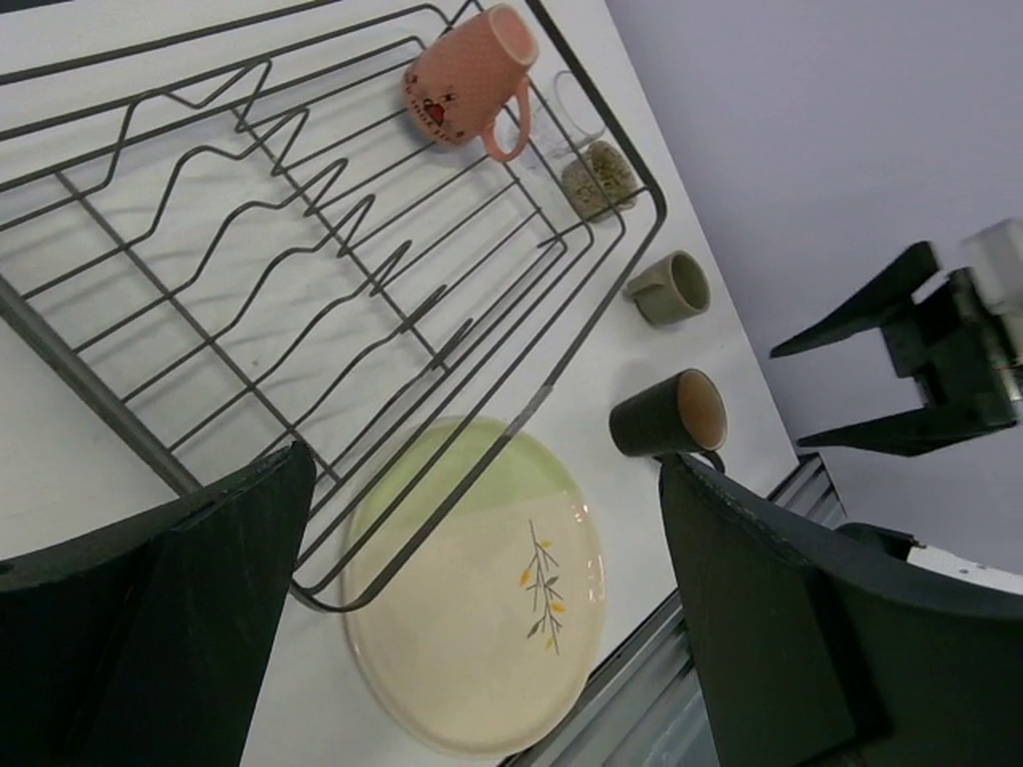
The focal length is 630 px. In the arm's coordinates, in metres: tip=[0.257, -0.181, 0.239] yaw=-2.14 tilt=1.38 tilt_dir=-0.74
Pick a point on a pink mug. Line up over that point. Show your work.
Pink mug: pixel (459, 83)
Spot straight below the gripper: (205, 567)
Offset right in the image ≈ 0.077 m
Offset up in the image ≈ 0.325 m
Image right, in the arm's axes = (cos(yaw), sin(yaw)) = (cos(-2.14), sin(-2.14)) = (-0.539, -0.842)
Image up, in the arm's axes = (-sin(yaw), cos(yaw)) = (0.842, -0.539)
Move = offset right * image right + offset up * image up = 0.077 * (-0.539, -0.842) + 0.325 * (0.842, -0.539) = (0.232, -0.240) m
New position = tip + move = (0.257, -0.181) + (0.232, -0.240) = (0.489, -0.421) m
Distance to move = sqrt(0.232^2 + (-0.240)^2) = 0.334 m
Lined up already (within 0.02 m)? 0.334 >= 0.02, so no
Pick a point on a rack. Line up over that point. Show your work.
Rack: pixel (246, 262)
Spot straight below the gripper: (205, 567)
Offset right in the image ≈ -0.014 m (as if seen from straight overhead; perspective puts the point's pixel right of the landing spot)
Offset up in the image ≈ 0.170 m
Image right, in the arm's axes = (cos(yaw), sin(yaw)) = (cos(-2.14), sin(-2.14)) = (-0.539, -0.842)
Image up, in the arm's axes = (-sin(yaw), cos(yaw)) = (0.842, -0.539)
Move = offset right * image right + offset up * image up = -0.014 * (-0.539, -0.842) + 0.170 * (0.842, -0.539) = (0.151, -0.080) m
New position = tip + move = (0.257, -0.181) + (0.151, -0.080) = (0.408, -0.261) m
Distance to move = sqrt(0.151^2 + (-0.080)^2) = 0.171 m
Lined up already (within 0.02 m)? 0.171 >= 0.02, so no
